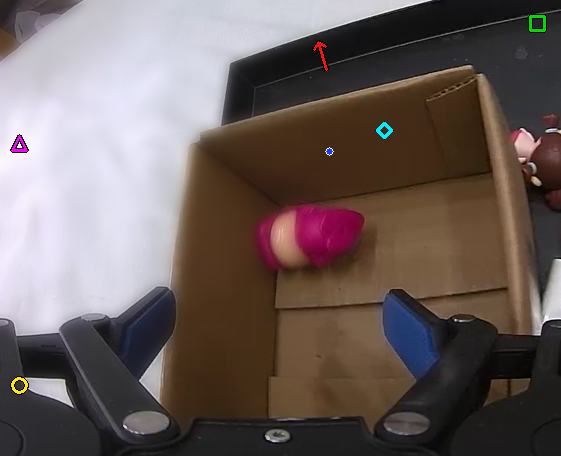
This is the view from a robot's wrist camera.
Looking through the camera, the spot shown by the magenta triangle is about 53.4 cm away.
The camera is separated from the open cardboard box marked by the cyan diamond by 19.8 cm.
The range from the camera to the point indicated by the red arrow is 29.4 cm.
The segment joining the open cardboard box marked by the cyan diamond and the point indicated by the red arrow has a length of 13.0 cm.
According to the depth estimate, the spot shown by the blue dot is 21.7 cm from the camera.
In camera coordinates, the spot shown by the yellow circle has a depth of 6.3 cm.
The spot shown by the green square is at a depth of 23.9 cm.
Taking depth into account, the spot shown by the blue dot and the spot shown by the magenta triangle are 50.7 cm apart.
